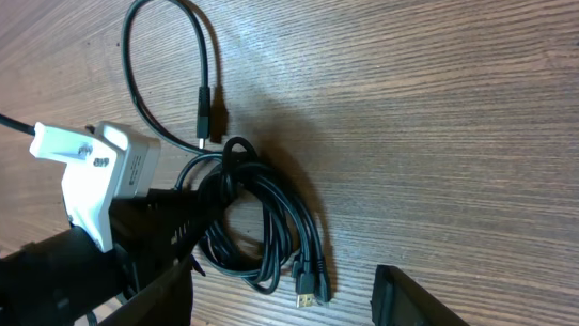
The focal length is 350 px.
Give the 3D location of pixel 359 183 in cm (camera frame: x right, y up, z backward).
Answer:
(4.9, -1.4, -24.5)

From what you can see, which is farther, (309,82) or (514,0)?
(309,82)

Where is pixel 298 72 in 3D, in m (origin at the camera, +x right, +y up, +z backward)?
(0.006, 0.065, -0.246)

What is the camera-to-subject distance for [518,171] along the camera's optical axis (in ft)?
0.636

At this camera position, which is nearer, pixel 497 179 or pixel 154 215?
pixel 497 179

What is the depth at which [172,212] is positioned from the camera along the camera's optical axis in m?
0.261

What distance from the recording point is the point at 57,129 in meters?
0.195

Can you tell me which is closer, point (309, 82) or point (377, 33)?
point (377, 33)

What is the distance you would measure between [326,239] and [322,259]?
0.052ft

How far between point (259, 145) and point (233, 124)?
0.030 m

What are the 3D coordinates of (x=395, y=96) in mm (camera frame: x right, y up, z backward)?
(67, 42, -217)

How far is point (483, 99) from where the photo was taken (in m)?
0.193

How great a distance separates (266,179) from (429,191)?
118 mm

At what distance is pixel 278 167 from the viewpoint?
277 millimetres

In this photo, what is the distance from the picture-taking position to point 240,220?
1.030ft

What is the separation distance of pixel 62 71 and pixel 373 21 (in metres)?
0.370

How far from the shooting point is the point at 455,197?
215mm

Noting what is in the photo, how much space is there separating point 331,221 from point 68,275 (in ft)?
0.575

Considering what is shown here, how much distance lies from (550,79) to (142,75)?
0.319 metres

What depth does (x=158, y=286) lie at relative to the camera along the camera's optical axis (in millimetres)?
77

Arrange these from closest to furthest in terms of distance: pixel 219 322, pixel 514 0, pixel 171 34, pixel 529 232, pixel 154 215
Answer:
pixel 514 0
pixel 529 232
pixel 154 215
pixel 171 34
pixel 219 322

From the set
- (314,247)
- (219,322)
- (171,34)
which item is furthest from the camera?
(219,322)

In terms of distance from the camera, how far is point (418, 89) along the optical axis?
0.685 ft
